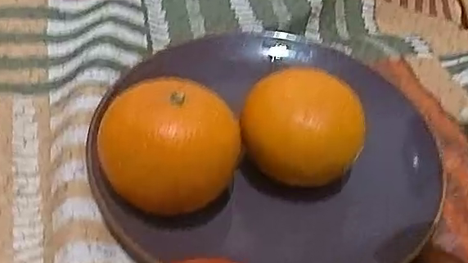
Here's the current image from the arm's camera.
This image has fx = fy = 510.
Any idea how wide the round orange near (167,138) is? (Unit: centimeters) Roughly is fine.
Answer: 7 centimeters.
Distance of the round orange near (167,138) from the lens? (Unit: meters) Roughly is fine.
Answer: 0.22 meters.
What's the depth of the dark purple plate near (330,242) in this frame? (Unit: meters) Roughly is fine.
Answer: 0.24 meters.
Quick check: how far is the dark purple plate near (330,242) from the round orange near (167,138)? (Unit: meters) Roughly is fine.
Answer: 0.09 meters.
